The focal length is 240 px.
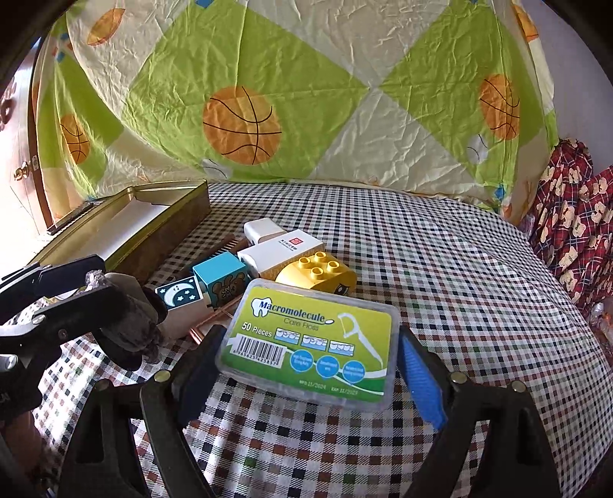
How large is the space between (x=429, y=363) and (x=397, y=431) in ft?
0.23

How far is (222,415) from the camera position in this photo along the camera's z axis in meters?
0.12

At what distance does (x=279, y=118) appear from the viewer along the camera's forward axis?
0.36m

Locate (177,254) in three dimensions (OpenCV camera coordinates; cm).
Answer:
(-15.8, -1.1, 25.2)

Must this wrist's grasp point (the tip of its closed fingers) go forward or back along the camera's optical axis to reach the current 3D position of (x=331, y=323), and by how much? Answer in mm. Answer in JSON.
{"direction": "back", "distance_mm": 29}

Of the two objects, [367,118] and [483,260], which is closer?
[483,260]

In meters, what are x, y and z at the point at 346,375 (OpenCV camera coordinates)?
(0.015, 0.045, 0.086)

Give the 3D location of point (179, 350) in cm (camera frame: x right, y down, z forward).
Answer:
(-9.8, 6.6, 15.1)

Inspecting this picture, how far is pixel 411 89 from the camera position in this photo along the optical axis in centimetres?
31.5

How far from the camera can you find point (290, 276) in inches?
6.90

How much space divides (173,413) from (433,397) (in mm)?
87

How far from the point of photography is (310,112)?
1.164 ft

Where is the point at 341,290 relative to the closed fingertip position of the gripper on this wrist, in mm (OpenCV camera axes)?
(25, -14, 59)

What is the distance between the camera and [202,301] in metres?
0.16

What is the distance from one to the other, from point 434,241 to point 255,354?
300 millimetres

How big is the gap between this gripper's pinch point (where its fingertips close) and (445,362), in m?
0.11

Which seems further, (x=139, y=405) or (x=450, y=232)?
(x=450, y=232)

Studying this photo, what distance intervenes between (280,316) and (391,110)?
1.378 feet

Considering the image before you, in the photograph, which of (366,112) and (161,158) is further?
(161,158)

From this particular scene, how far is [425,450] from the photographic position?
0.10 m

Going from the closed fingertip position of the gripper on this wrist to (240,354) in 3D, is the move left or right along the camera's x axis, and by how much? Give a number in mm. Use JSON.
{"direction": "left", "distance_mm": 30}

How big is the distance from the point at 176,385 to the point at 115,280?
0.06m

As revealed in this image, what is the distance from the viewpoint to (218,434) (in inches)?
4.11

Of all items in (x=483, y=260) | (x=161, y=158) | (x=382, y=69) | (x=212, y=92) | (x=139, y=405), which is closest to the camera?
(x=139, y=405)

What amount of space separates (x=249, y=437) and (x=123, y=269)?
7.23 inches

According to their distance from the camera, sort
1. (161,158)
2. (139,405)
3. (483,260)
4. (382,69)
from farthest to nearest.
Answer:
1. (161,158)
2. (382,69)
3. (483,260)
4. (139,405)

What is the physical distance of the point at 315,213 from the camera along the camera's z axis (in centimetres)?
35.4
